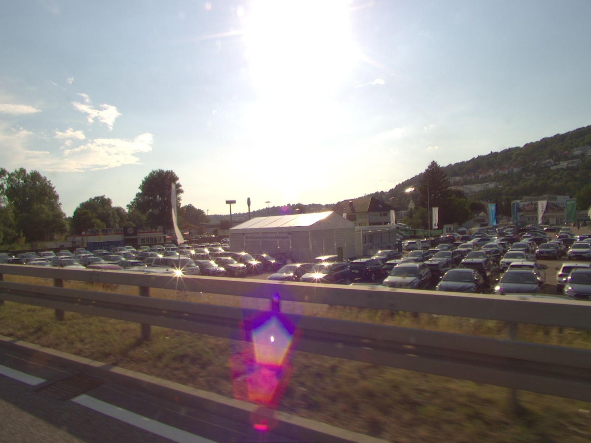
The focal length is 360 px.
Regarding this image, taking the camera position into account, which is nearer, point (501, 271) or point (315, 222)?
point (501, 271)

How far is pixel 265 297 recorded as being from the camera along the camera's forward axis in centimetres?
2112

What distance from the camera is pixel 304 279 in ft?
71.4

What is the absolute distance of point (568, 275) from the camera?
771 inches

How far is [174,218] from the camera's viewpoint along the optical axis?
23748mm

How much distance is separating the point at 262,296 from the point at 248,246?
69.2 feet

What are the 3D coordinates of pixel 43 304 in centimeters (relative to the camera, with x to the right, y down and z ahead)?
(-368, 116, 507)

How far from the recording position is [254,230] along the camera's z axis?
4158cm

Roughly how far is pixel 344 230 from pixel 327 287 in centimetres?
2237

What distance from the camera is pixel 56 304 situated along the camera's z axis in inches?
193

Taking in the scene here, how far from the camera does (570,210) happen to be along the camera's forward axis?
6296cm

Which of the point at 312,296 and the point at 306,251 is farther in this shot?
the point at 306,251

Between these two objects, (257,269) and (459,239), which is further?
(459,239)

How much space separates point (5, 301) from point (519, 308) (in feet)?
41.3

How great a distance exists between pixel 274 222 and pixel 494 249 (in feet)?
82.1

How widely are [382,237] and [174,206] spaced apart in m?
36.6

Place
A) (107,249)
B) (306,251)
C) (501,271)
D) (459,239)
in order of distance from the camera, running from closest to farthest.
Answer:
(501,271) → (306,251) → (107,249) → (459,239)

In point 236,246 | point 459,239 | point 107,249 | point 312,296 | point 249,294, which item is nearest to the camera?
point 312,296

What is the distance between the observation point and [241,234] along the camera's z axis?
42820 millimetres

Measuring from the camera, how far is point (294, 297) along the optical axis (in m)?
21.0

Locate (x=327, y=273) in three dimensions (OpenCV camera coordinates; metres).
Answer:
(1.94, 3.06, 22.18)

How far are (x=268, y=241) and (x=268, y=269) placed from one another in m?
7.13

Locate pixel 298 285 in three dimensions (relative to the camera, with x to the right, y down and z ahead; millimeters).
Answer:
(165, 3944, 23238)
